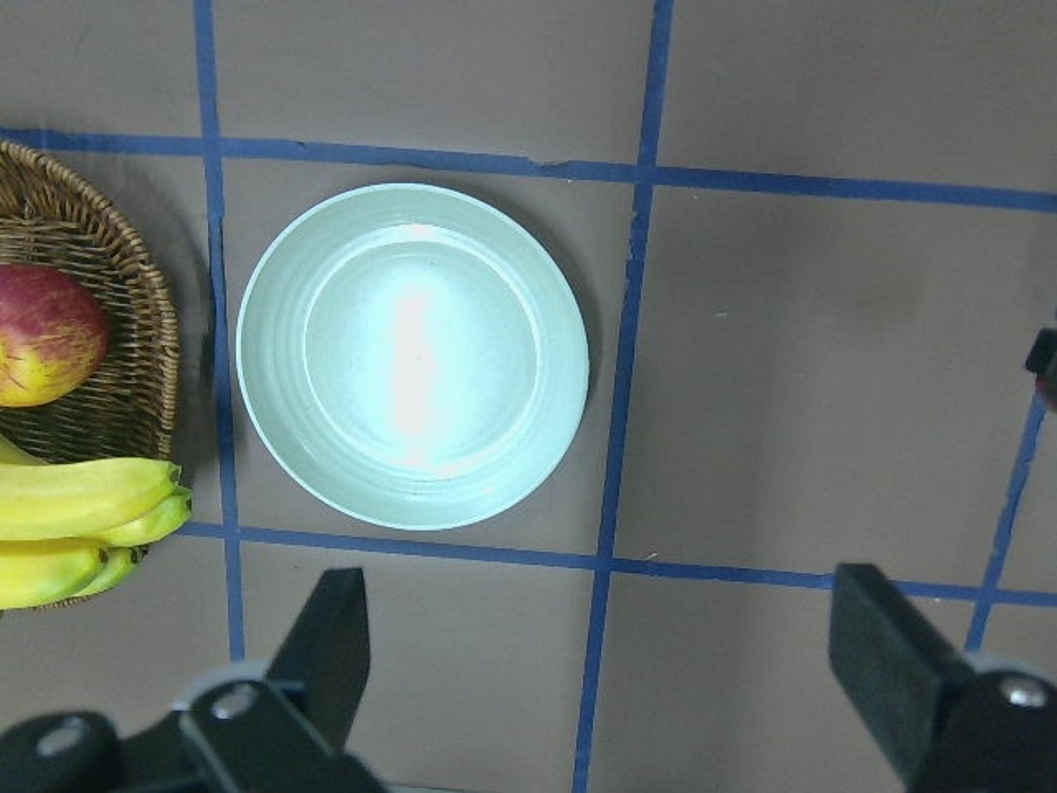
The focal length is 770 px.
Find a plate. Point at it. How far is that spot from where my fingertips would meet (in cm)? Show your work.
Where the fingertips would meet: pixel (597, 581), depth ≈ 15.9 cm
Plate: pixel (413, 339), depth ≈ 44.1 cm
Forward = object depth - fingertip depth = 44.1 - 15.9 = 28.2 cm
Right of the fingertips ≈ -8.5 cm
Down from the fingertips ≈ -7.0 cm
Straight-line distance = √(forward² + right² + down²) = √(28.2² + (-8.5)² + (-7.0)²) = 30.3 cm
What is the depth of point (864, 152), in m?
0.408
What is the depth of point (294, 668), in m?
0.110
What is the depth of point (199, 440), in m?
0.474
